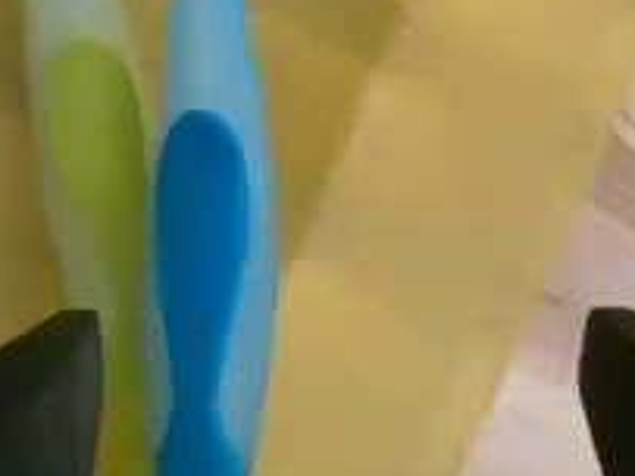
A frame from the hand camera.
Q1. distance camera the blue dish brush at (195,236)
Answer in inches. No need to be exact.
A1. 7 inches

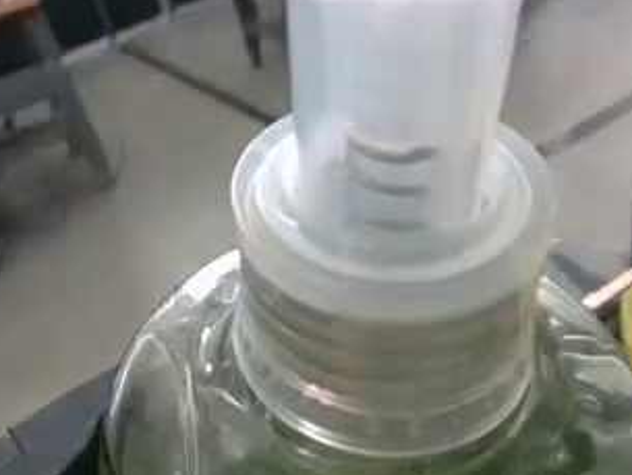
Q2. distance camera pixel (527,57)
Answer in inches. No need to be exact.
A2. 127 inches

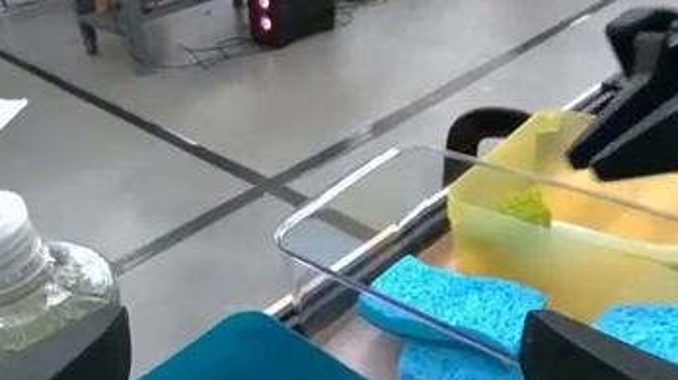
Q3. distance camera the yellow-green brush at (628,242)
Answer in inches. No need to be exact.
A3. 19 inches

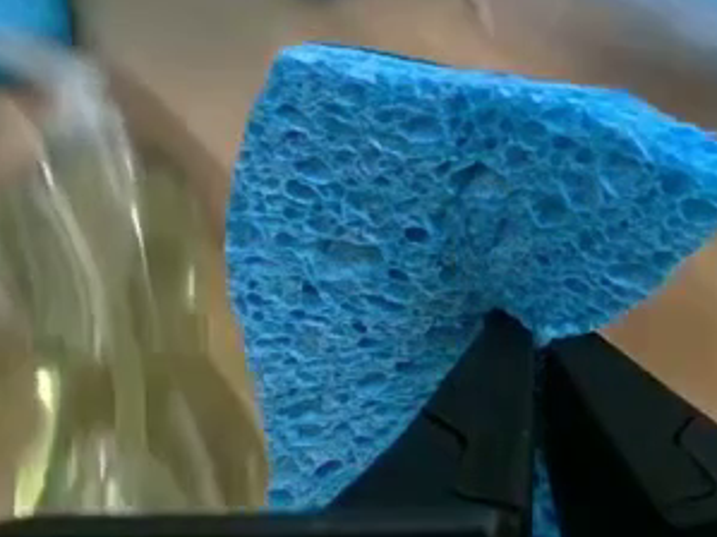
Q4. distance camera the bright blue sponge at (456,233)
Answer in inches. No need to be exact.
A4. 4 inches

